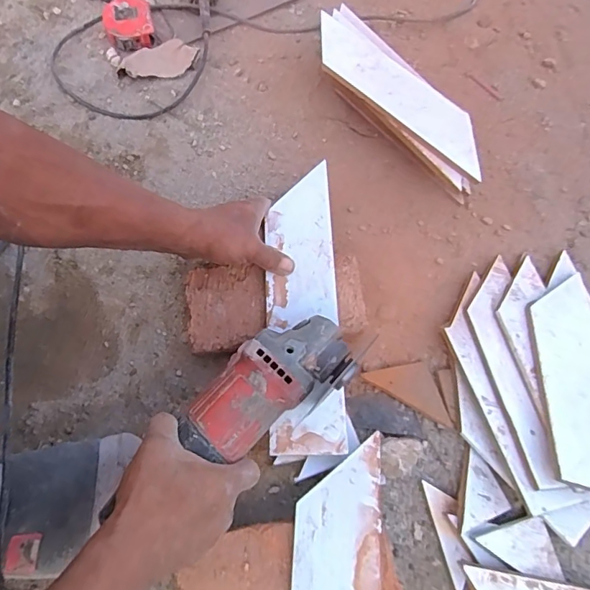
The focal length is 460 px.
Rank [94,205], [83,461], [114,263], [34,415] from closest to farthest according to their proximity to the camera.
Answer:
[94,205] < [83,461] < [34,415] < [114,263]

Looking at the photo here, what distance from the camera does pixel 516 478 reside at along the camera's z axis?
1.500ft

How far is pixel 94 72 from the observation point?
0.648m

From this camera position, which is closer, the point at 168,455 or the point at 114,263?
the point at 168,455

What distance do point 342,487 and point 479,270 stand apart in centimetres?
30.4

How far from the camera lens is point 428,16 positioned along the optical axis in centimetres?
72.0

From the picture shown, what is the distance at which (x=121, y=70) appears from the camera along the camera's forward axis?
64.3cm

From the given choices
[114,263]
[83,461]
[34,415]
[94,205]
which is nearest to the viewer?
[94,205]

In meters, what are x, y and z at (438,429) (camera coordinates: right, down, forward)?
(0.142, 0.132, 0.505)

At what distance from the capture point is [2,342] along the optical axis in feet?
1.654

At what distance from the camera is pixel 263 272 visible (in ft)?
1.653

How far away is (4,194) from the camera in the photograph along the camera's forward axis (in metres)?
0.302

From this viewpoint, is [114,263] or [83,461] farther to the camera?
[114,263]

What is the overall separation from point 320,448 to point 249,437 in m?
0.088

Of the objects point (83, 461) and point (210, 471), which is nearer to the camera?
point (210, 471)

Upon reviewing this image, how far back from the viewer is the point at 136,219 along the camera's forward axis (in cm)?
37.5

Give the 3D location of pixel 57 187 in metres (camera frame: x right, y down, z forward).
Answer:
(-0.176, -0.080, 0.321)

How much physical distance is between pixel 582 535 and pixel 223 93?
0.654 m

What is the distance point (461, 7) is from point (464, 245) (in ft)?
1.396

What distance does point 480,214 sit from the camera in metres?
0.616

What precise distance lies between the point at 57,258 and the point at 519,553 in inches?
21.97

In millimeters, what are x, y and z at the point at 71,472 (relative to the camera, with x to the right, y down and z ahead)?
(-205, 158, 423)

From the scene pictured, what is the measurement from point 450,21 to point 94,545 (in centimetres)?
81.3
